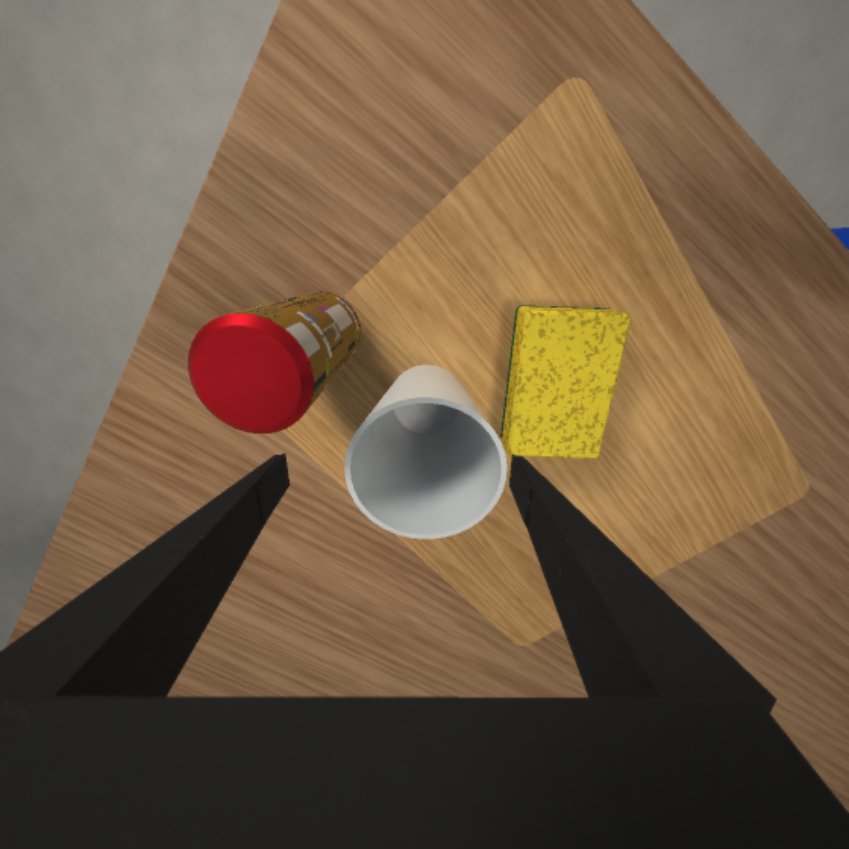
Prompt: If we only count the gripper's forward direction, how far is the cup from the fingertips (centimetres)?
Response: 11.1

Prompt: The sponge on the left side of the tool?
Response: No.

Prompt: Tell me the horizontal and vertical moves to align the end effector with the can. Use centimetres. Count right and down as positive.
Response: [-5.2, -4.3]

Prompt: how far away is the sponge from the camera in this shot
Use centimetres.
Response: 26.3

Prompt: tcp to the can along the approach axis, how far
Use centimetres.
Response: 1.4

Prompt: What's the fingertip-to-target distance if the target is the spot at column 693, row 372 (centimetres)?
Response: 26.2

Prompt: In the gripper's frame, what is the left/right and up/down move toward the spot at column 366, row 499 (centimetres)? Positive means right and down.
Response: [-2.2, +4.1]

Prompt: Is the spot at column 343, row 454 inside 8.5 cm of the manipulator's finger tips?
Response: No.

